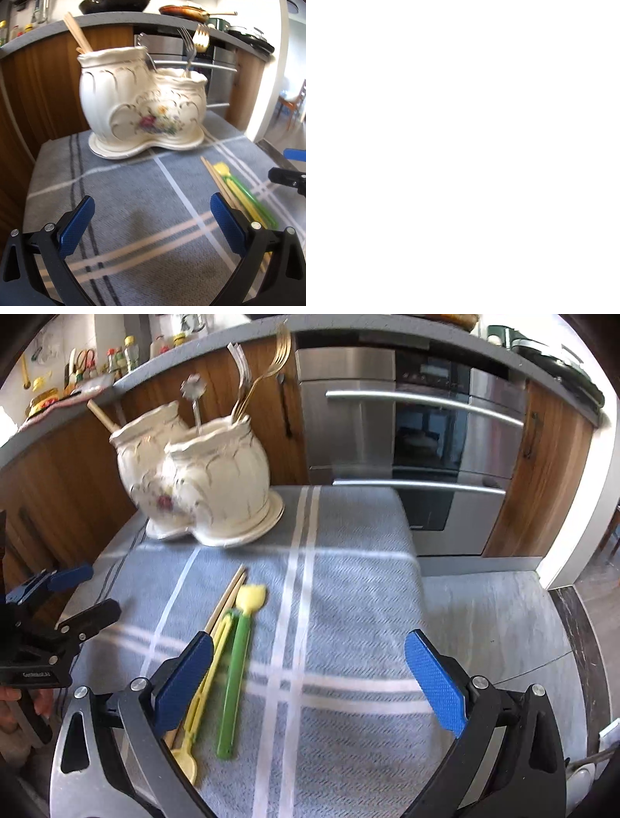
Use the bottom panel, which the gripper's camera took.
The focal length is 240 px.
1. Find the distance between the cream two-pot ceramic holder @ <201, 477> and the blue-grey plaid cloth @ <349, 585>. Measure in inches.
5.7 in
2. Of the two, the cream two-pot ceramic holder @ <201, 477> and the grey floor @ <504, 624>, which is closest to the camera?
the cream two-pot ceramic holder
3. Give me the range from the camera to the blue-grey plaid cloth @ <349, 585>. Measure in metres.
0.189 m
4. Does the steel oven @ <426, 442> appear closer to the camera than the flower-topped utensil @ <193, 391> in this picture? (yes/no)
no
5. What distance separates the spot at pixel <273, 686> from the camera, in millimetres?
140 mm
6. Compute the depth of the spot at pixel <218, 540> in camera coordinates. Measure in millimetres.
213 mm
